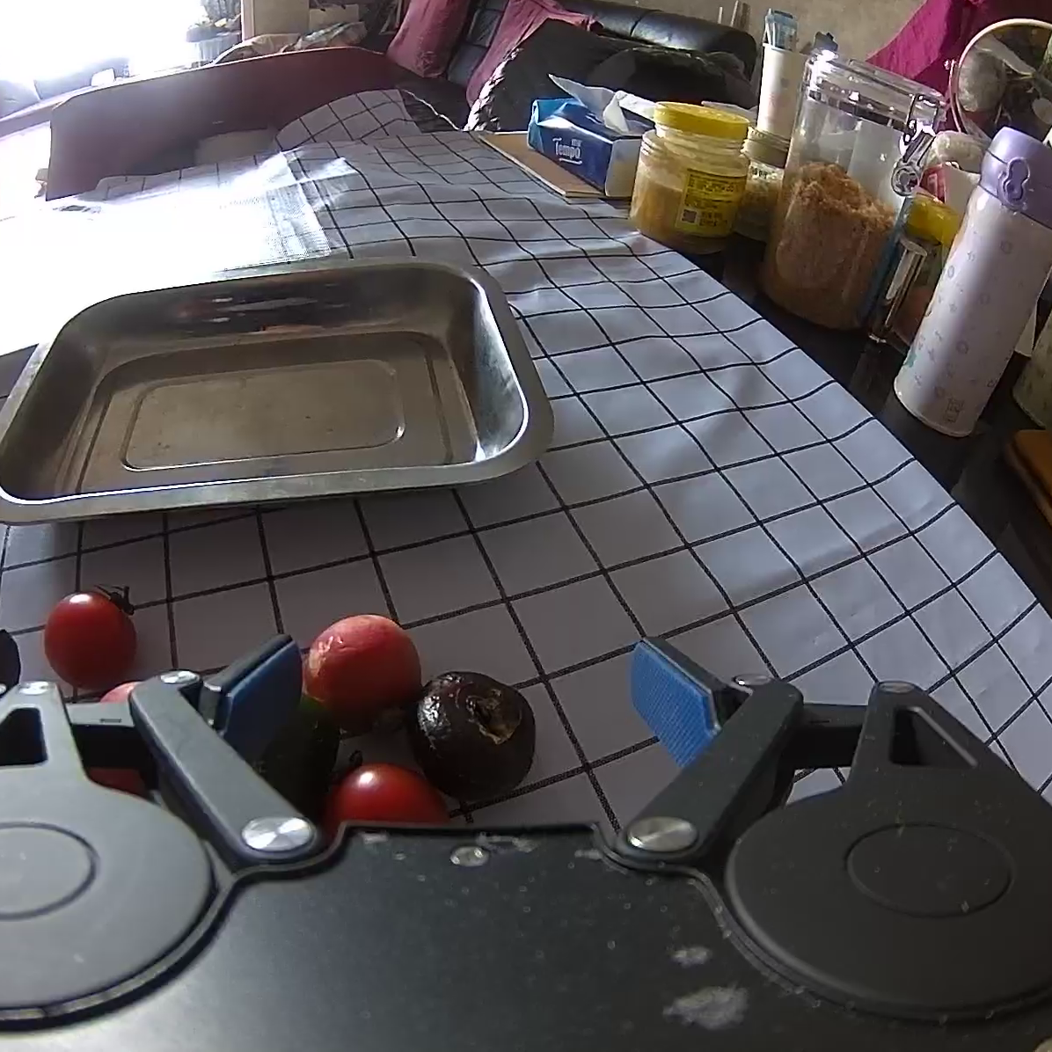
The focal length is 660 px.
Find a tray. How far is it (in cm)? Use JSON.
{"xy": [246, 490], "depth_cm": 22.5}
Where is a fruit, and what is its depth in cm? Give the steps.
Position in the image: (361, 672)
Edges: (337, 622), (380, 712)
Apparent span = √((380 - 337)² + (712 - 622)²) = 100 px
Real span ≈ 2.9 cm
Depth = focal length · real span / apparent span = 660 · 2.9 / 100 = 19.1 cm
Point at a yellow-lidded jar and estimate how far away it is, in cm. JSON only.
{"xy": [690, 178], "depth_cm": 42.3}
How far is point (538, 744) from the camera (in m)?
0.20
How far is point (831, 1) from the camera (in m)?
1.13
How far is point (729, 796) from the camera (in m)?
0.06
